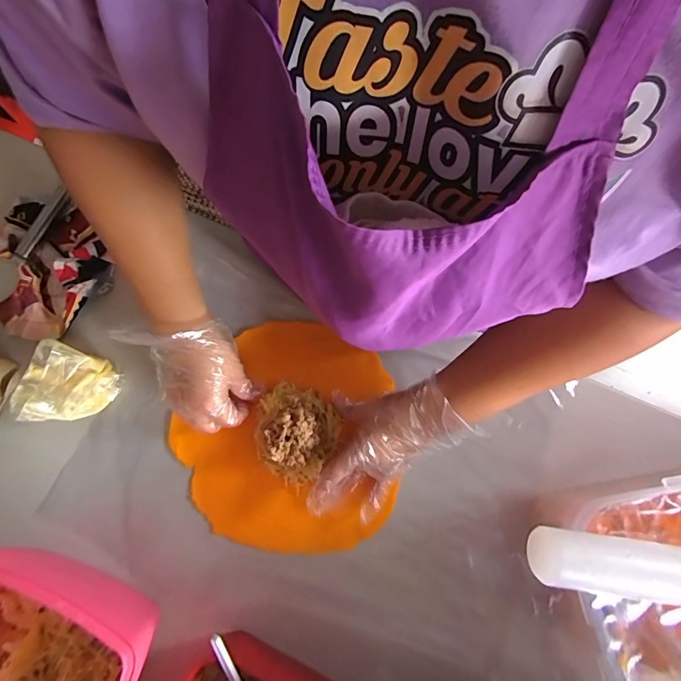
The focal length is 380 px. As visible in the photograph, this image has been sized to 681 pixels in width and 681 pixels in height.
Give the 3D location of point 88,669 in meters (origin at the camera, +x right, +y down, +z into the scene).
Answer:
(-0.218, 0.285, 0.327)

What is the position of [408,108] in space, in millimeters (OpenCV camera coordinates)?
(29, -98, 160)

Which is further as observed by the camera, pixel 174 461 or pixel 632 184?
pixel 174 461

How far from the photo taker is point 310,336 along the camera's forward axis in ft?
1.57

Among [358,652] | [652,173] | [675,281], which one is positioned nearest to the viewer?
[652,173]

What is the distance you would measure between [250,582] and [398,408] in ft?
0.81

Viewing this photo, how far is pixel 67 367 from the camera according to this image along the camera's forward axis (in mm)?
396

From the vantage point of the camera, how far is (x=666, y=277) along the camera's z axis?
24.0 centimetres

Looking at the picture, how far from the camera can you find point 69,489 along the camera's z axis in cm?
42.5

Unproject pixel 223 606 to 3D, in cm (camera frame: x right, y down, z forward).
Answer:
(-12.0, 27.2, 38.6)

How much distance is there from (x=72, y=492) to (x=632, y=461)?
647 mm

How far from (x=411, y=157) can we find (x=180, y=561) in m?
0.44

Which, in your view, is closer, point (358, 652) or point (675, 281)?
point (675, 281)

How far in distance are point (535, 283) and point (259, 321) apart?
358 millimetres

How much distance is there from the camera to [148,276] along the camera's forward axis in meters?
0.35

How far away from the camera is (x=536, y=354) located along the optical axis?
0.32 meters

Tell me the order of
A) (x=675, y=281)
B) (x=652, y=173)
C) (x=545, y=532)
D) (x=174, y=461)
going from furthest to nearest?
(x=174, y=461) → (x=545, y=532) → (x=675, y=281) → (x=652, y=173)

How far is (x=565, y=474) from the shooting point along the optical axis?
0.45m

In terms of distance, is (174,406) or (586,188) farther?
(174,406)

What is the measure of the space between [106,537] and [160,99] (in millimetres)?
437

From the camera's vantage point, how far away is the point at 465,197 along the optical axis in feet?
0.58

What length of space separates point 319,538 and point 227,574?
0.341 ft

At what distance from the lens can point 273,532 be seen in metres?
0.41
